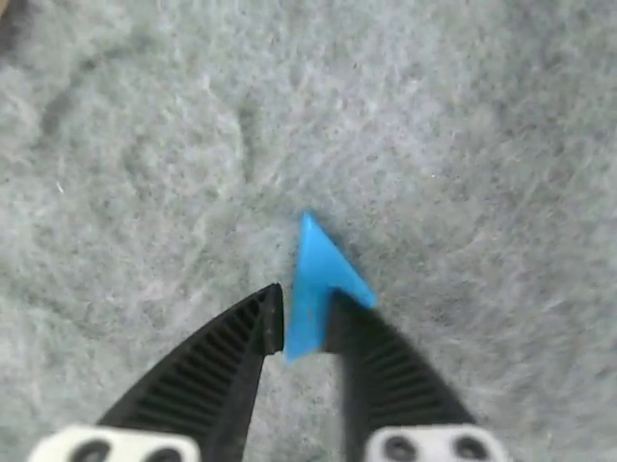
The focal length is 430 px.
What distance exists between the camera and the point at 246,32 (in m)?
0.111

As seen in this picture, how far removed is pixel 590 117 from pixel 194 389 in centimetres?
13.1

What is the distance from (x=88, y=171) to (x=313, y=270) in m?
0.067

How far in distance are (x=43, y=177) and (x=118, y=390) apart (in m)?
0.067

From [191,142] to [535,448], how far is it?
0.160 meters

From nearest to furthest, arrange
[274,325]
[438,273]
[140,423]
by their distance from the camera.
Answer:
[140,423] → [274,325] → [438,273]

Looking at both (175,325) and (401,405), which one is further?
(175,325)

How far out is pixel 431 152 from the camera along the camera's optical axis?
126 mm

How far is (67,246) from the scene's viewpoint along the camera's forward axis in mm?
122

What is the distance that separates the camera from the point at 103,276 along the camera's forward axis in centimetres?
12.5

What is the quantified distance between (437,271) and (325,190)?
4.5cm

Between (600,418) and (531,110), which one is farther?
(600,418)

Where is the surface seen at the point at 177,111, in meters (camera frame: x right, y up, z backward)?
(-0.037, 0.032, -0.114)

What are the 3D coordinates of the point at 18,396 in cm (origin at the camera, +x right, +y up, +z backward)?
(-9.1, -5.0, -13.1)

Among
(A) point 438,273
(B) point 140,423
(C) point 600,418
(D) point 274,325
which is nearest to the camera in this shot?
(B) point 140,423

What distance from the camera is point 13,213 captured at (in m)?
0.118

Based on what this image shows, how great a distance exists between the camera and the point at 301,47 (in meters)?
0.114

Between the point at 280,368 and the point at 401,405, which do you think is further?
the point at 280,368

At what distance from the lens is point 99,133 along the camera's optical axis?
114 millimetres

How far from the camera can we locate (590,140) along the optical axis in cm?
13.2

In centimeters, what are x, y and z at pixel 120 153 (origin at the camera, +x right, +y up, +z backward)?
(-5.2, 2.1, -11.6)

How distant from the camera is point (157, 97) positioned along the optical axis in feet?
0.371

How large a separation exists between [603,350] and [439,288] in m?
0.068
